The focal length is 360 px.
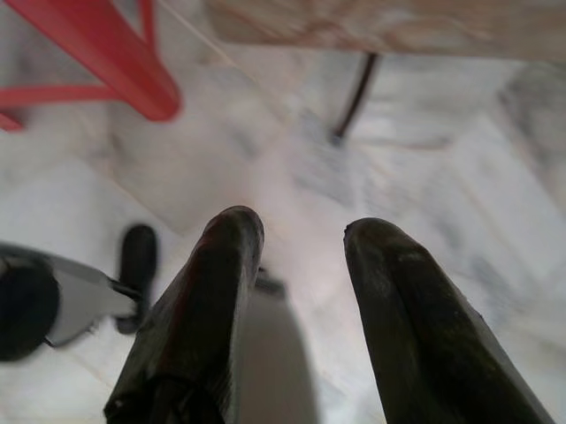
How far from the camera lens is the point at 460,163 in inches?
27.43

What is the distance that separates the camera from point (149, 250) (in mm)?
644

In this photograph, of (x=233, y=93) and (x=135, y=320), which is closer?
(x=135, y=320)

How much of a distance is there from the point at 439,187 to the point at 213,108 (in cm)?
46.1

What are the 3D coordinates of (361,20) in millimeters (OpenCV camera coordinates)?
(90, -210, 396)

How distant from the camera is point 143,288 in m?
0.62

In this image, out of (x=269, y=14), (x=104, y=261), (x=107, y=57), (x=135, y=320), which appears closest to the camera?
(x=269, y=14)

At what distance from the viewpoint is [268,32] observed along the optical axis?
1.390ft

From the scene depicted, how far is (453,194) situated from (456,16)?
38.8 centimetres

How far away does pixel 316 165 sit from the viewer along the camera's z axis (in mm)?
679

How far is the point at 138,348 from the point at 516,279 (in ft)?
2.66

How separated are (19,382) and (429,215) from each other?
2.675ft

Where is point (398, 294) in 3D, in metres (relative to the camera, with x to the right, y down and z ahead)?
(0.021, 0.016, 0.065)

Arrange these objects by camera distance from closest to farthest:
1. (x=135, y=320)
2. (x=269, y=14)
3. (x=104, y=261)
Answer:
(x=269, y=14) < (x=135, y=320) < (x=104, y=261)

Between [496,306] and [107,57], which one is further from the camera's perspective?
[496,306]

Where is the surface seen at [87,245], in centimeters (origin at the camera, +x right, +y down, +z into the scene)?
(-36.1, 6.9, 65.9)

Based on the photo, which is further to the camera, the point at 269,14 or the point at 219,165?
the point at 219,165

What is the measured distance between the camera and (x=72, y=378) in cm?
64.2

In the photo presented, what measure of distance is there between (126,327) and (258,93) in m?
0.47

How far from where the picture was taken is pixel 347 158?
681 mm

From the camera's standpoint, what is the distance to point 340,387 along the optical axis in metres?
0.67

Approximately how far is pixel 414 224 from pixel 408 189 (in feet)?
0.23

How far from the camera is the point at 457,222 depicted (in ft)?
2.27
